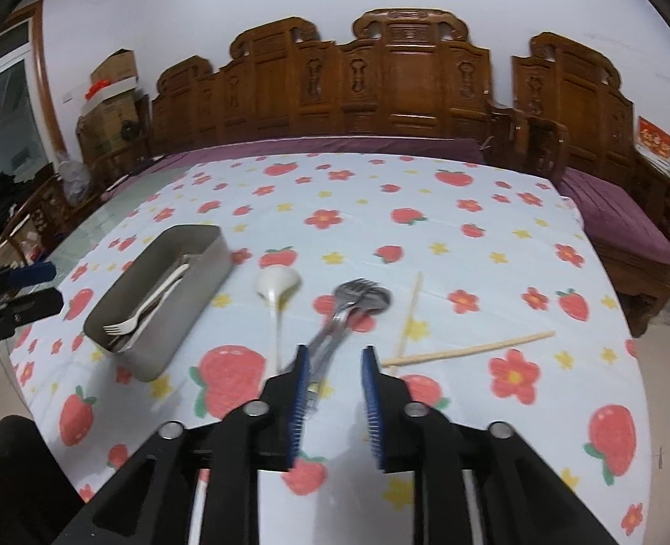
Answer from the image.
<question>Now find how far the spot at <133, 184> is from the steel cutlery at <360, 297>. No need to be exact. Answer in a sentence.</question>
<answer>In the real scene, the steel cutlery at <360, 297> and the spot at <133, 184> are separated by 1027 millimetres, point to point.</answer>
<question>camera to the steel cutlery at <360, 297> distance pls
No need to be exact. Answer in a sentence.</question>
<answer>The camera is separated from the steel cutlery at <360, 297> by 275 millimetres.</answer>
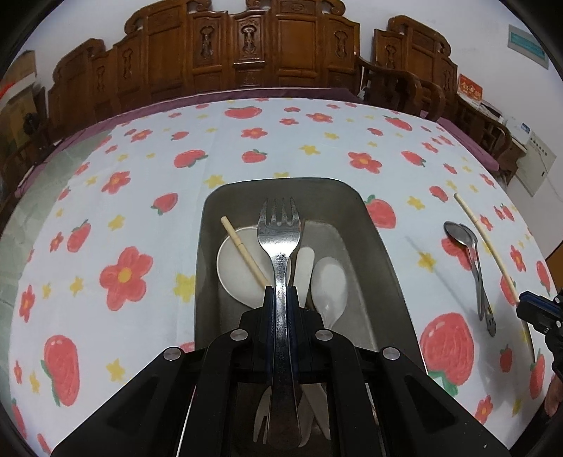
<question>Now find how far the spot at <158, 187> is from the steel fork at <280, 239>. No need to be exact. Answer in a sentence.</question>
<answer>In the real scene, the steel fork at <280, 239> and the spot at <158, 187> are separated by 203 millimetres, point to point.</answer>
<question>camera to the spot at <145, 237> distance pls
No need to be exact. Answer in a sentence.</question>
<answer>The camera is separated from the spot at <145, 237> by 196 millimetres.</answer>
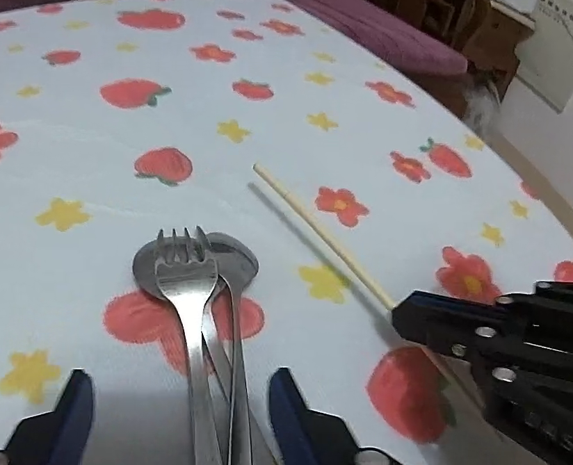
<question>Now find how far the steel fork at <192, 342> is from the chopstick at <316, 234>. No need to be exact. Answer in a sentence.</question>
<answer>In the real scene, the chopstick at <316, 234> and the steel fork at <192, 342> are separated by 103 millimetres, point to point.</answer>
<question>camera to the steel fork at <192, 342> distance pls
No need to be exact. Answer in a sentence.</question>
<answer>The camera is separated from the steel fork at <192, 342> by 166 millimetres.</answer>
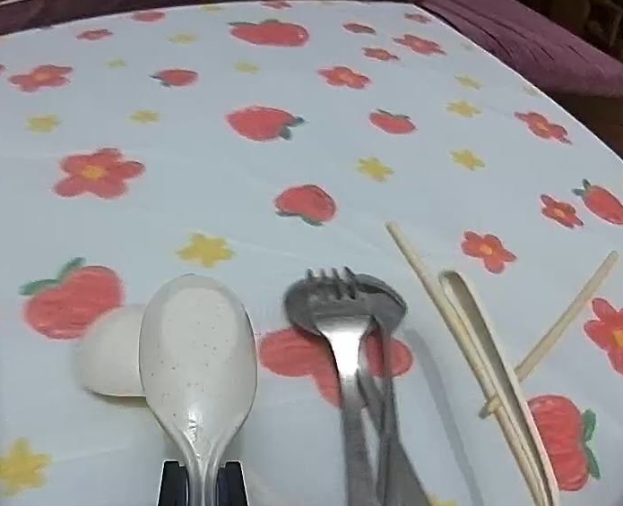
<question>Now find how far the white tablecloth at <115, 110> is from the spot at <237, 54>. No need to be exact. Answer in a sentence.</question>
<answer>In the real scene, the spot at <237, 54> and the white tablecloth at <115, 110> are separated by 146 millimetres, point to point.</answer>
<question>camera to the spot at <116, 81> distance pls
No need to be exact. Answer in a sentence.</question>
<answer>The camera is separated from the spot at <116, 81> by 416 millimetres.</answer>
